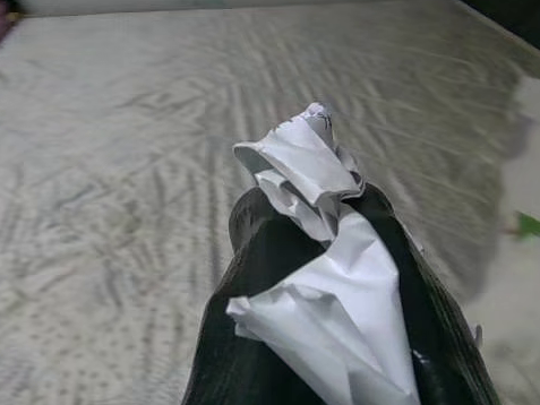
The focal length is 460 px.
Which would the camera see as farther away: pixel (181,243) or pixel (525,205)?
pixel (181,243)
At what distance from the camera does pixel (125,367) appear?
roughly 18.0 inches
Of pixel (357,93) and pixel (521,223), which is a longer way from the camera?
pixel (357,93)
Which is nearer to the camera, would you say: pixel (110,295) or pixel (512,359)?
pixel (512,359)
